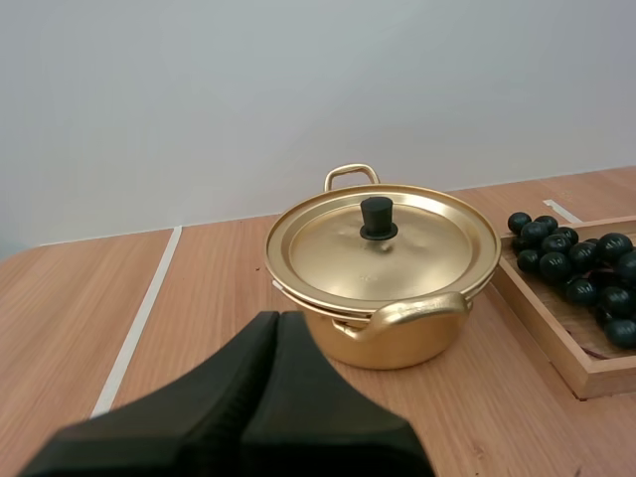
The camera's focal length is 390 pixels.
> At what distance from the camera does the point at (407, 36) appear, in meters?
0.405 meters
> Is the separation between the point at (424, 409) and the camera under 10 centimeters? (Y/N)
N
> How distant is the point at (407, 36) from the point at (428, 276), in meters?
0.286 meters
